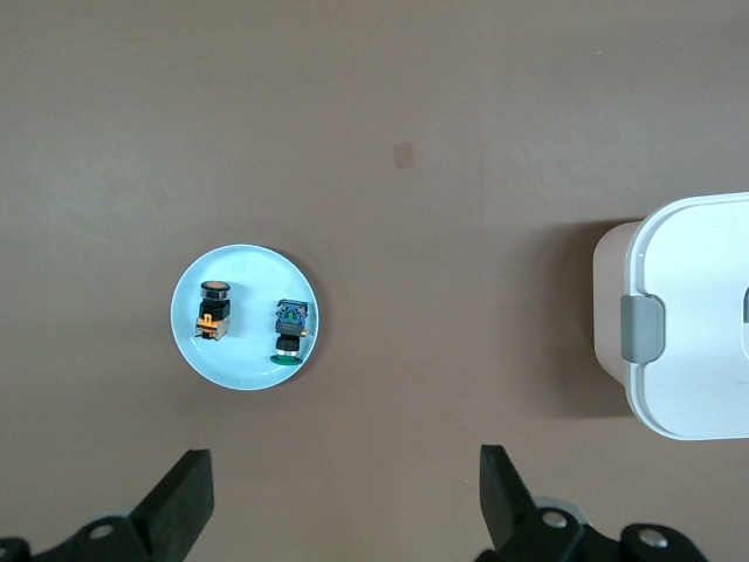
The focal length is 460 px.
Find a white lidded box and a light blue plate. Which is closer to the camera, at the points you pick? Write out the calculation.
White lidded box: pixel (691, 317), depth ≈ 42.2 cm
Light blue plate: pixel (247, 364), depth ≈ 58.9 cm
Depths: 42.2 < 58.9
Answer: white lidded box
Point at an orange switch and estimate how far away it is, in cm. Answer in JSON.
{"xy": [213, 312], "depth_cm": 54.6}
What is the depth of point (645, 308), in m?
0.420
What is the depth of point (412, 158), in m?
0.557
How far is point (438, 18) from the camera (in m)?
0.536
